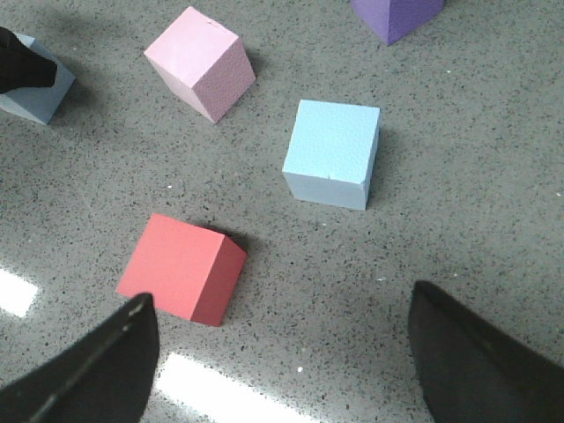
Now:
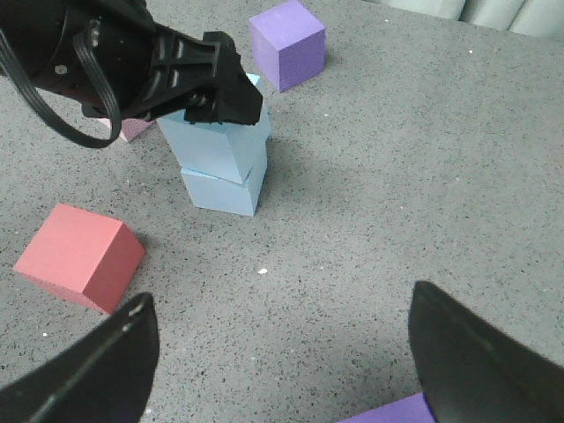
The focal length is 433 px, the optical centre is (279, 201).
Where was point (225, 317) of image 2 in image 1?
[342, 333]
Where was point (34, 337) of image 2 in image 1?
hidden
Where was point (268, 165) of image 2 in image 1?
[379, 143]
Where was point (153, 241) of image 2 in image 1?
[254, 242]
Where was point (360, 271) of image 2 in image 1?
[506, 280]
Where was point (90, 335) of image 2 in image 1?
on the gripper
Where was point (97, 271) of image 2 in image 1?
[203, 294]
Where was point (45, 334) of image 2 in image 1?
hidden
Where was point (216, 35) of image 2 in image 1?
moved
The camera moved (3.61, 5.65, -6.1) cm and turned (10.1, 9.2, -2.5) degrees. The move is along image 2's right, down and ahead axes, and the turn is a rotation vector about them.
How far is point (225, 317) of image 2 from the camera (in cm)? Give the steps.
Match in image 1: (342, 333)
Lens distortion: small
Without the rotation = (342, 333) rotated by (-10.1, -9.2, 2.5) degrees = (266, 422)
Parallax in y = 422 − 317 = 105 px
Pixels from centre = 422 − 201 = 221 px
Depth = (focal length × move down − pixels from centre × move ahead) ÷ parallax = (433 × 5.65 − 221 × (-6.1)) ÷ 105 = (2446.45 − (-1348.1)) ÷ 105 = 3794.55 ÷ 105 = 36.1 cm
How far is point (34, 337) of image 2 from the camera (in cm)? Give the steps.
Match in image 1: hidden, so can't triangulate
Depth ≈ 36.0 cm
